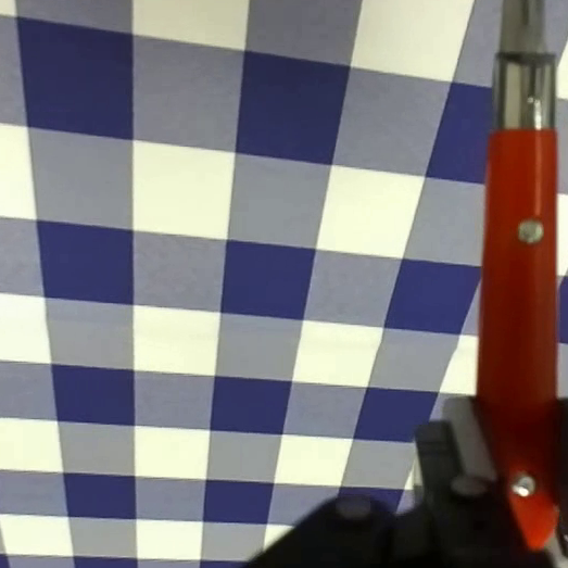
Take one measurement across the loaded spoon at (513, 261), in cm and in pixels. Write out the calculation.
Real span: about 1.5 cm
Opposite edges: (482, 261), (557, 261)
Span in the image = 557 - 482 = 75 px
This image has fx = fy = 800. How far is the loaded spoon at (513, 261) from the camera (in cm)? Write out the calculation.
Depth = focal length * real span / span in the image = 800 * 1.5 / 75 = 16.0 cm
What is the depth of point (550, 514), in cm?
16.0
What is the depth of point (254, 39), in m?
0.294
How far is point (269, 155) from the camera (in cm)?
32.8
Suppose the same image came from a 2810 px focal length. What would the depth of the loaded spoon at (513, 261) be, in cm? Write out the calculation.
Depth = focal length * real span / span in the image = 2810 * 1.5 / 75 = 56.2 cm
